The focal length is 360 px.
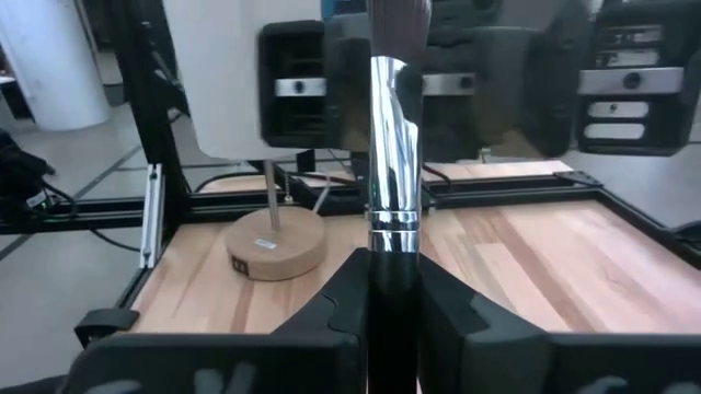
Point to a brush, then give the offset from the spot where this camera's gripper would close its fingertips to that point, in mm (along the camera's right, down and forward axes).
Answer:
(395, 142), offset (0, -32, -26)

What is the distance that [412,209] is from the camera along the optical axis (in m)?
0.09

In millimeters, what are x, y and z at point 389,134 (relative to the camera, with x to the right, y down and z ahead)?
(9, -15, 83)

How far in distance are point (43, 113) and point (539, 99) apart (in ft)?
15.16

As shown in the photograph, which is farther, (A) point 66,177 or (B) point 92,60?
(B) point 92,60

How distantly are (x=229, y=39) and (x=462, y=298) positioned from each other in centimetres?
32.6

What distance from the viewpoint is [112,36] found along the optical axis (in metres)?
0.44

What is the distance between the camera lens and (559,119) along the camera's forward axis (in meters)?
0.14

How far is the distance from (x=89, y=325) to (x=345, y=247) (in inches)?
12.39

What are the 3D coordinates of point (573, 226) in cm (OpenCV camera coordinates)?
(35.2, 4.3, 56.1)

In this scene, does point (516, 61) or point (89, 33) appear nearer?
point (516, 61)

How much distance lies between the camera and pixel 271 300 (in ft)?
1.40

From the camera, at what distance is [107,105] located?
3.75 metres

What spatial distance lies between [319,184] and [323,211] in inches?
3.48

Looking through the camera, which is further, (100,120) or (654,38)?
(100,120)

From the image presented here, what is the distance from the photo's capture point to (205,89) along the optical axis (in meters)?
0.35

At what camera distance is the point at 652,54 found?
125mm

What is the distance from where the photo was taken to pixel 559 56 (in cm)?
13.2
